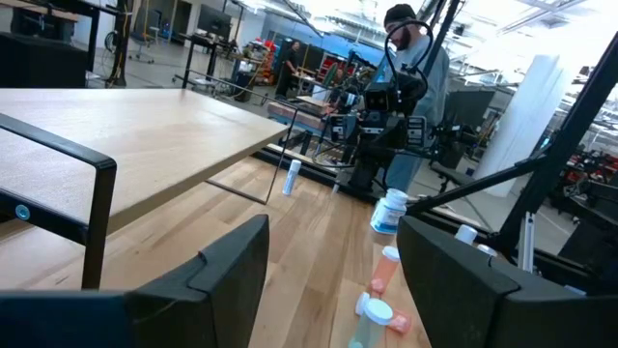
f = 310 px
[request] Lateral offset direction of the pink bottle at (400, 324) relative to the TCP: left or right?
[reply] right
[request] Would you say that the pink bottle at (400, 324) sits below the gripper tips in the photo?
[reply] yes
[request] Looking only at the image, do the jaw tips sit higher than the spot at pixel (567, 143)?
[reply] no
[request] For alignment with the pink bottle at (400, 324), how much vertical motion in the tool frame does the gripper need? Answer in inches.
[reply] 9 down
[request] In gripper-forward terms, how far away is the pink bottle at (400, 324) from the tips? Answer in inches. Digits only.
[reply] 7
